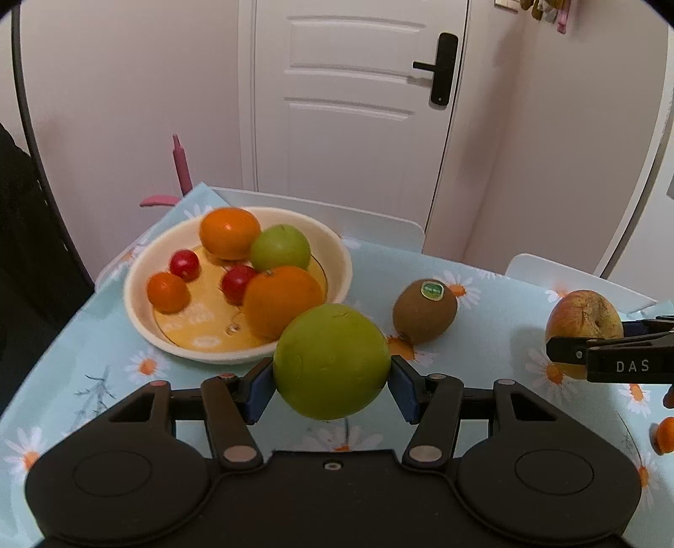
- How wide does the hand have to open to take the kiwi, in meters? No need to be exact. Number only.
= 0.05
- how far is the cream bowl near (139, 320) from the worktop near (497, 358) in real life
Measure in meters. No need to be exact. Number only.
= 0.29
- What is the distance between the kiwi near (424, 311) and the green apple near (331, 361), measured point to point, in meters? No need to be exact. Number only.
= 0.13
